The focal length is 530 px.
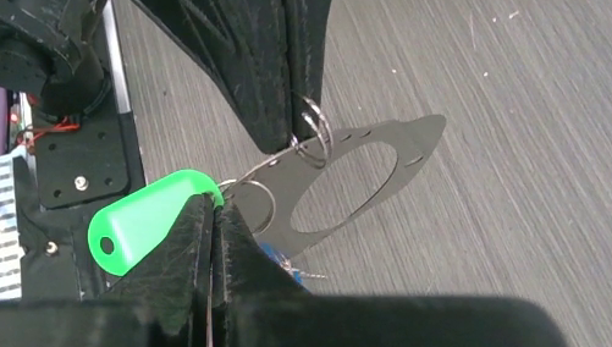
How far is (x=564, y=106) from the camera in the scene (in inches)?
17.59

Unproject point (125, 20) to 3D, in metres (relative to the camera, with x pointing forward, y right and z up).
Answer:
(0.446, -0.160, 0.136)

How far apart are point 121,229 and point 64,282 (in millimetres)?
250

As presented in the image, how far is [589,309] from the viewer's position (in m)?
0.392

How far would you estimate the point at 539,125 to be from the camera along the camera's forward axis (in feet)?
1.443

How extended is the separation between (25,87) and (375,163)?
258 millimetres

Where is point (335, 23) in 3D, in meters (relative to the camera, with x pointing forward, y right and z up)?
(0.461, 0.024, 0.130)

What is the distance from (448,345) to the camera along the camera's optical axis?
0.035 metres

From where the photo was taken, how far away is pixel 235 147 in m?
0.413

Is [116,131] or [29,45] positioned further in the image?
[116,131]

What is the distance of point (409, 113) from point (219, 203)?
0.318 m

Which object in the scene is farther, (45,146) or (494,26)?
(494,26)

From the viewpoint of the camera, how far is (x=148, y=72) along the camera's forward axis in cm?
43.0

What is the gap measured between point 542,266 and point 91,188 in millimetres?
329

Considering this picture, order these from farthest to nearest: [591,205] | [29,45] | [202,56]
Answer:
[591,205] → [29,45] → [202,56]

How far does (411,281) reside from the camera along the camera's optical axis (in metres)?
0.387

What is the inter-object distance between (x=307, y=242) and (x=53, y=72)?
7.99 inches

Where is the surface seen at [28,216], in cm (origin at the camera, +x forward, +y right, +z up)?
(37.3, -20.9, -3.3)

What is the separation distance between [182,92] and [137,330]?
40.7 cm

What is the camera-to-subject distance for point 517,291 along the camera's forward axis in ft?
1.286

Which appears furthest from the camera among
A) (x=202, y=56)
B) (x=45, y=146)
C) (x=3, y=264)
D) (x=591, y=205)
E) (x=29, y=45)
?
(x=591, y=205)

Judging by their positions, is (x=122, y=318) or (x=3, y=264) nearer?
(x=122, y=318)

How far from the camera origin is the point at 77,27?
309mm
